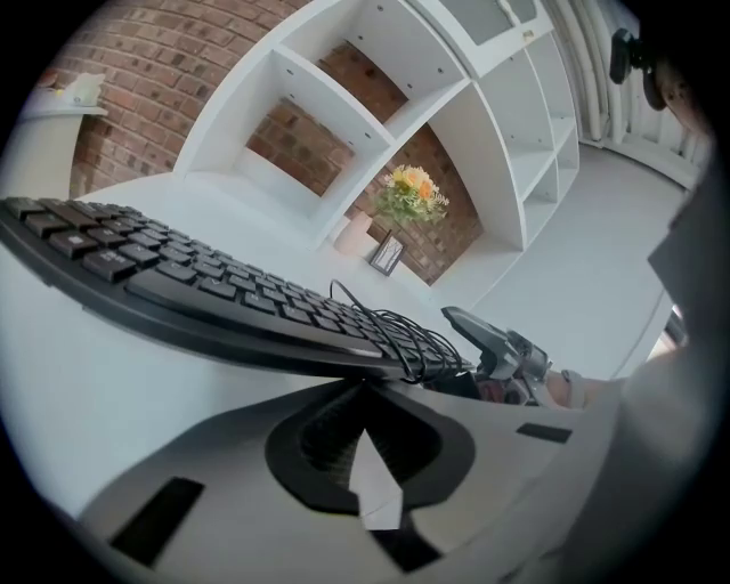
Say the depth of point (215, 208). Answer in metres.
That's 0.180 m.
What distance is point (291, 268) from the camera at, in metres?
About 0.226 m.
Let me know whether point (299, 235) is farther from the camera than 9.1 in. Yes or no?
Yes
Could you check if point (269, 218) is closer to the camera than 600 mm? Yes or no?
Yes
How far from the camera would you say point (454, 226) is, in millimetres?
Maybe 780 mm.
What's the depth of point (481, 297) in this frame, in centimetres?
Its depth is about 66.6 cm.
